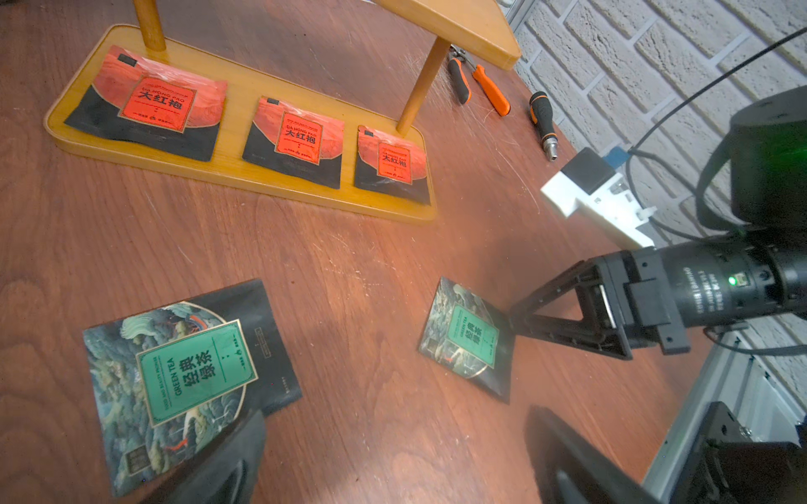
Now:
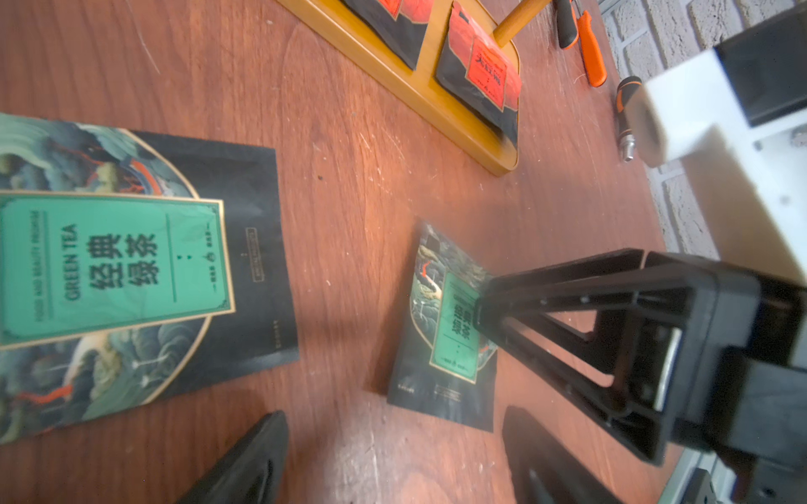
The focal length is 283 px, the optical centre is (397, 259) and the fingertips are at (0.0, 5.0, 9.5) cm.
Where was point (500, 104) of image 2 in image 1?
[409, 180]
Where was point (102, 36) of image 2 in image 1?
[162, 257]
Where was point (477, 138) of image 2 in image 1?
[398, 210]
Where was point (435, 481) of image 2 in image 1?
[419, 457]
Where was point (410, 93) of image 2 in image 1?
[340, 204]
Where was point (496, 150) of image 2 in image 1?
[416, 211]
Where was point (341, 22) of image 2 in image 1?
[284, 185]
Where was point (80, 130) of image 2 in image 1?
[164, 310]
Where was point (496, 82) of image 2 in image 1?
[402, 166]
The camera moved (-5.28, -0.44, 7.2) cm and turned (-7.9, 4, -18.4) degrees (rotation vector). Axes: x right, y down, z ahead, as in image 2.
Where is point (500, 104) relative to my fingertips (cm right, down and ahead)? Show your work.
Same point in image 1: (409, 180)
Lens distortion: small
Without the rotation = (409, 180) rotated by (7.9, -4, 18.4) degrees = (421, 142)
Disparity in x = 421 − 500 = -79 px
Pixels from centre = 421 − 397 = 24 px
Depth = (focal length × move right − pixels from centre × move ahead) / disparity = (283 × (-5.28) − 24 × 7.2) / (-79) = (-1494.24 − 172.8) / (-79) = -1667.04 / (-79) = 21.1 cm
Right of the camera ≈ 7.7 cm
Down from the camera ≈ -10.9 cm
Offset = (right, down, depth) − fingertips = (7.7, -10.9, 21.1) − (0.0, 5.0, 9.5) = (7.7, -15.9, 11.6) cm
Between the fingers? no
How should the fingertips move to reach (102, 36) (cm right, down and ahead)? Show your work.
Same point in image 1: (162, 257)
Lens distortion: small, but non-square pixels can throw off triangulation
Depth by eye ≈ 9.5 cm
Right of the camera ≈ -9.9 cm
Down from the camera ≈ -7.0 cm
Offset = (right, down, depth) − fingertips = (-9.9, -7.0, 9.5) − (0.0, 5.0, 9.5) = (-9.9, -12.0, 0.0) cm
Between the fingers? no
